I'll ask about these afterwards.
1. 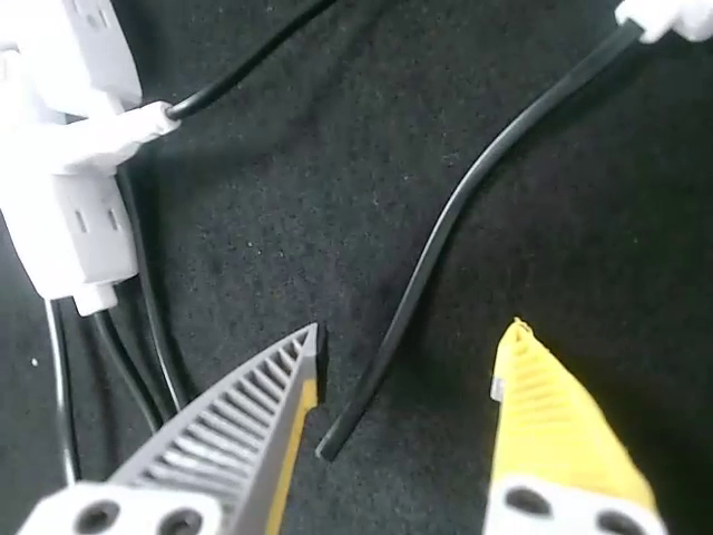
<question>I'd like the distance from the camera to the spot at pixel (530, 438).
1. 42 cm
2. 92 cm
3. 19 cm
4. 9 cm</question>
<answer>4. 9 cm</answer>
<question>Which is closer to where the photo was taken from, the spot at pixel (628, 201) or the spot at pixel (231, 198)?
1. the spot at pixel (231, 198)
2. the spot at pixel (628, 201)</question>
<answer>2. the spot at pixel (628, 201)</answer>
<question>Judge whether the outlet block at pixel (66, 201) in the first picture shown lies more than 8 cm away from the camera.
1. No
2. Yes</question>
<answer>2. Yes</answer>
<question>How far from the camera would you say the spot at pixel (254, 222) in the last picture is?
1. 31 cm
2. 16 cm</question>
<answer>2. 16 cm</answer>
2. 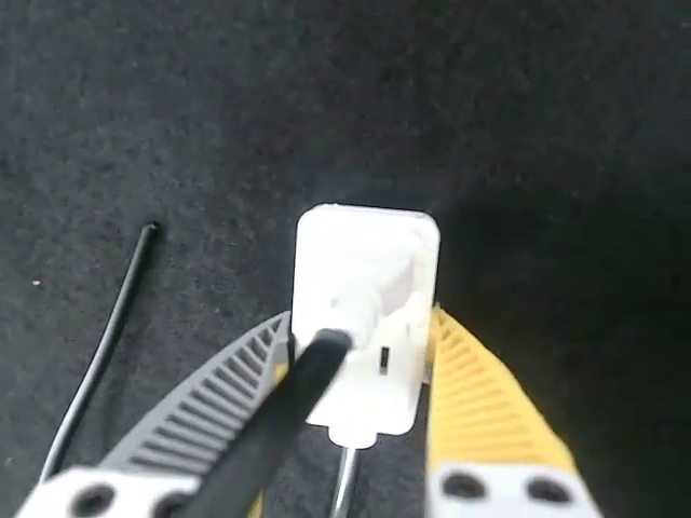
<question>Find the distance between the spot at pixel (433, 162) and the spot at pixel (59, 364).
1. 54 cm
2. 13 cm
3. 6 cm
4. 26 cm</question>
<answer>2. 13 cm</answer>
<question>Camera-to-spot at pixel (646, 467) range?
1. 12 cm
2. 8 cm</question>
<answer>1. 12 cm</answer>
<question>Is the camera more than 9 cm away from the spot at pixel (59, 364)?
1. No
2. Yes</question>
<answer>2. Yes</answer>
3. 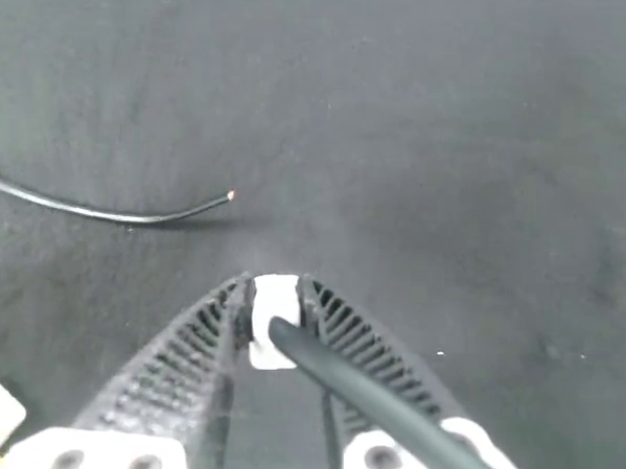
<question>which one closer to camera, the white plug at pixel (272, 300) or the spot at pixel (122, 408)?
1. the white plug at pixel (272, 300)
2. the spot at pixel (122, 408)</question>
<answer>2. the spot at pixel (122, 408)</answer>
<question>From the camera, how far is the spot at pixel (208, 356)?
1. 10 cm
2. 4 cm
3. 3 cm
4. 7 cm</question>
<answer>1. 10 cm</answer>
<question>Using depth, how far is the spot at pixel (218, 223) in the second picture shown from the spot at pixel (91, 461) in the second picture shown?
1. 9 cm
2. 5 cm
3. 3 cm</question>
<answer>1. 9 cm</answer>
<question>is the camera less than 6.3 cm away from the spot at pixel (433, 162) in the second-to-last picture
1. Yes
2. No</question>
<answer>2. No</answer>
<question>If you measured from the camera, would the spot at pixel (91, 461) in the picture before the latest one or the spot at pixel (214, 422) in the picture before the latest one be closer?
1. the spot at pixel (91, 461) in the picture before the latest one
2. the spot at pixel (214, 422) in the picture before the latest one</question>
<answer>2. the spot at pixel (214, 422) in the picture before the latest one</answer>
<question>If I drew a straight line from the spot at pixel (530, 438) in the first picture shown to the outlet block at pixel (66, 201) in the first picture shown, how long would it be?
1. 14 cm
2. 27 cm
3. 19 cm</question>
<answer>1. 14 cm</answer>
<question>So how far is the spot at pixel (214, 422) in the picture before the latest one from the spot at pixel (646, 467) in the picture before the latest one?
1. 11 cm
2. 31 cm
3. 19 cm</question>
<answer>1. 11 cm</answer>
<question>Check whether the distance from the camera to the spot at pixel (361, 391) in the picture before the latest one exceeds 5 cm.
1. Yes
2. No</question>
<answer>1. Yes</answer>
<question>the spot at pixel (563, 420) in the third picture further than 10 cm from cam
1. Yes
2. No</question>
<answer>1. Yes</answer>
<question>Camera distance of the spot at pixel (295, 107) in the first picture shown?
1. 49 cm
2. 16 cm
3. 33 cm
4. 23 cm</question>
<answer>2. 16 cm</answer>
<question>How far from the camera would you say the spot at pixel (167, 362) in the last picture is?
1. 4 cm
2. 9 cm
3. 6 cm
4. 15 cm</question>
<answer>2. 9 cm</answer>
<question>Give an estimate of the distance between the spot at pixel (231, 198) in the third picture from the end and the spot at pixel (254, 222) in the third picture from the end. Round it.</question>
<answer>1 cm</answer>
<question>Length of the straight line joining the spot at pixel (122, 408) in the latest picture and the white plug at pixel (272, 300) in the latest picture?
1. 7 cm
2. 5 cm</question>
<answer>2. 5 cm</answer>
